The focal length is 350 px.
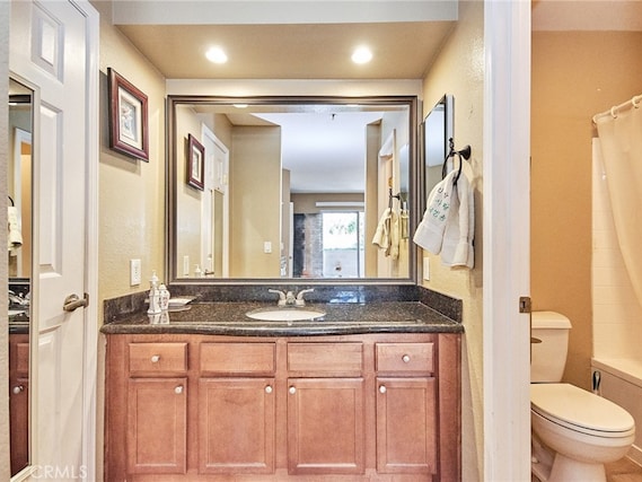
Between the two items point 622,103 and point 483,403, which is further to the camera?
point 622,103

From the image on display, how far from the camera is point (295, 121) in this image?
2203mm

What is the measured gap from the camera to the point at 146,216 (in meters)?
1.94

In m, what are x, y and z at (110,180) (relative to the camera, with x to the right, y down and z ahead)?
(-0.97, -0.28, 1.64)

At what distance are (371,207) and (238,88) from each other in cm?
109

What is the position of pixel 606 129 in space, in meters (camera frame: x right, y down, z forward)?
(1.75, -0.68, 2.15)

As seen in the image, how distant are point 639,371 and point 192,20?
304cm

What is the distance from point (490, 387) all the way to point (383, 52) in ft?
5.45

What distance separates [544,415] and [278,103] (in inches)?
84.9

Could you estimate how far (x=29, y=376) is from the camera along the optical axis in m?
1.26

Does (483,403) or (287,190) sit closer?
(483,403)

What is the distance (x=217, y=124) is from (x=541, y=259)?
7.12ft

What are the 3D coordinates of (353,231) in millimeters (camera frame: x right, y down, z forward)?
(204, -56, 2196)

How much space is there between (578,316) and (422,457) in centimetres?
141

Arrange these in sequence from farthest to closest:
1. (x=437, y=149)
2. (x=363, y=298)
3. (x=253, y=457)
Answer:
(x=363, y=298) > (x=437, y=149) > (x=253, y=457)

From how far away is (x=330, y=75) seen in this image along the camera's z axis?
2107 millimetres

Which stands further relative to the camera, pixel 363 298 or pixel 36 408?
pixel 363 298

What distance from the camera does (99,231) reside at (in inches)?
61.6

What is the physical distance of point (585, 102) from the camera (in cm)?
220

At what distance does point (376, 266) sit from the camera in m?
2.17

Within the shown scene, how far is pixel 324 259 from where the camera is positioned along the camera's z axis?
219 centimetres

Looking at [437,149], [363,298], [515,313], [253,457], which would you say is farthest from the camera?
[363,298]

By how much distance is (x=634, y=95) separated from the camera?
221 cm
